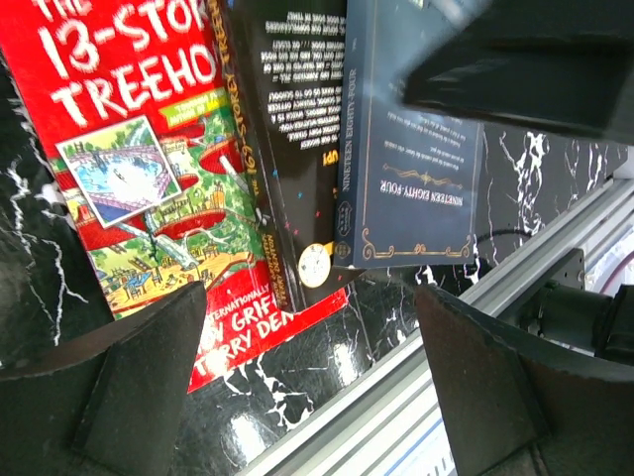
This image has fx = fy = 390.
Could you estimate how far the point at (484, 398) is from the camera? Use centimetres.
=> around 9.2 cm
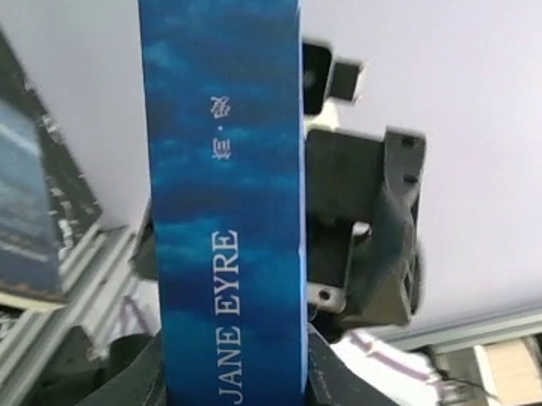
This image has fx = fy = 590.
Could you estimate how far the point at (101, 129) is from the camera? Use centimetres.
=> around 74.8 cm
